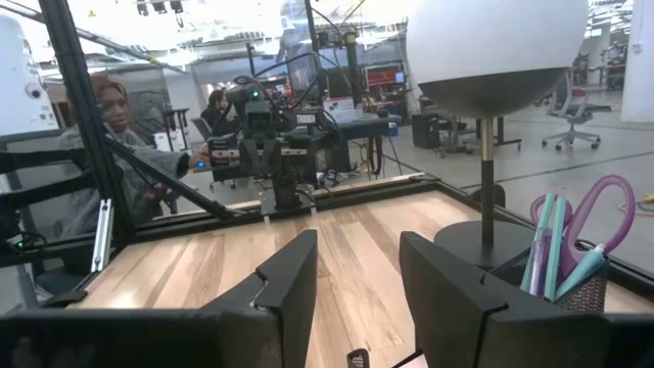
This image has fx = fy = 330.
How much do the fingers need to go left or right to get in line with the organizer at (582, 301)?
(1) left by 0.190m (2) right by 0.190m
2
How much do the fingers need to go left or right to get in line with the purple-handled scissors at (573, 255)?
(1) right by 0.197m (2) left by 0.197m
1
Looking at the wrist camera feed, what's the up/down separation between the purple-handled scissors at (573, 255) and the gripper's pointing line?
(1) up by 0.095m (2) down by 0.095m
2
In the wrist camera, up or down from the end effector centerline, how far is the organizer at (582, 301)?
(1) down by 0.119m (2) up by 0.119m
1
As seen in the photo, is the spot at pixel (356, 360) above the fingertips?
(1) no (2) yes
1
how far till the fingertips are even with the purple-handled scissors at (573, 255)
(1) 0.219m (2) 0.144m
2
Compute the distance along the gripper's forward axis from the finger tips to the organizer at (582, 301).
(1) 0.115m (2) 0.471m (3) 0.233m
1
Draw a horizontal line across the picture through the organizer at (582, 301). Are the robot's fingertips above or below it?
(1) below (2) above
2
